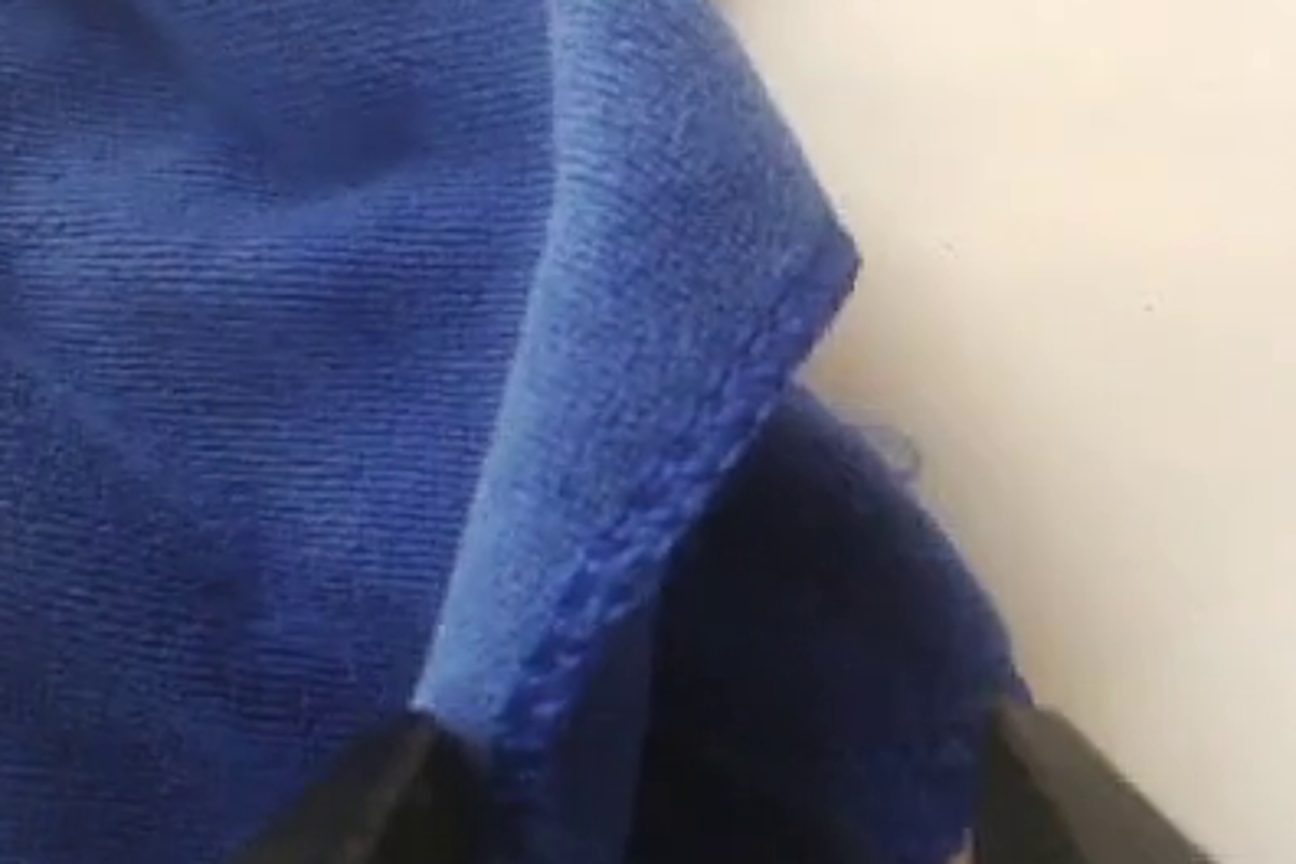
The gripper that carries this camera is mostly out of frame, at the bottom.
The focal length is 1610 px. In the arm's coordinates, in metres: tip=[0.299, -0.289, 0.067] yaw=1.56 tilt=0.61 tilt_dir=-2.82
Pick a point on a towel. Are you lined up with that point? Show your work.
Towel: at (142, 273)
Spot straight below the gripper: (781, 809)
Error right in the picture ≈ -0.060 m
Error up in the picture ≈ 0.050 m
Picture right, in the arm's axes = (cos(yaw), sin(yaw)) = (cos(1.56), sin(1.56)) = (0.011, 1.000)
Picture up, in the arm's axes = (-sin(yaw), cos(yaw)) = (-1.000, 0.011)
Move = error right * picture right + error up * picture up = -0.060 * (0.011, 1.000) + 0.050 * (-1.000, 0.011) = (-0.051, -0.059) m
New position = tip + move = (0.299, -0.289) + (-0.051, -0.059) = (0.248, -0.348) m
Length of the move = sqrt((-0.051)^2 + (-0.059)^2) = 0.078 m
Lined up (within 0.02 m)? 0.078 >= 0.02, so no
